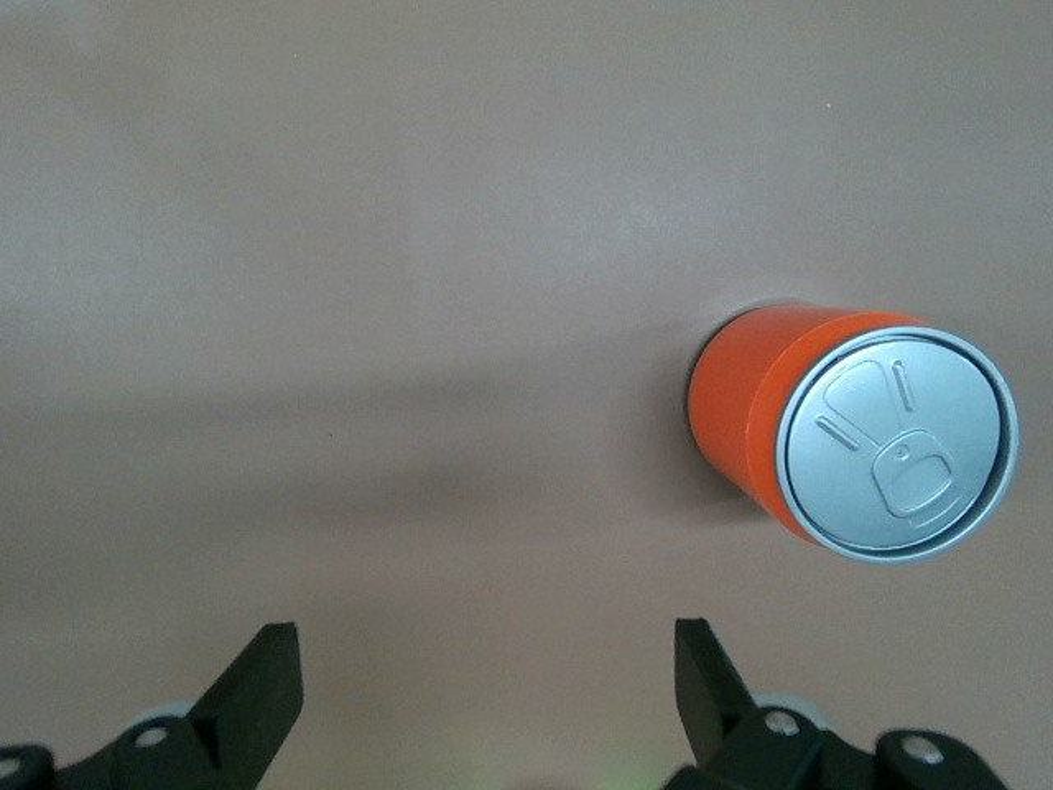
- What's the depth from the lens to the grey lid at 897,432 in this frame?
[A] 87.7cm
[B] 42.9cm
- [B] 42.9cm
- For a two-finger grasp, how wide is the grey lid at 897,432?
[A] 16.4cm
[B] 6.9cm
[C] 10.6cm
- [A] 16.4cm
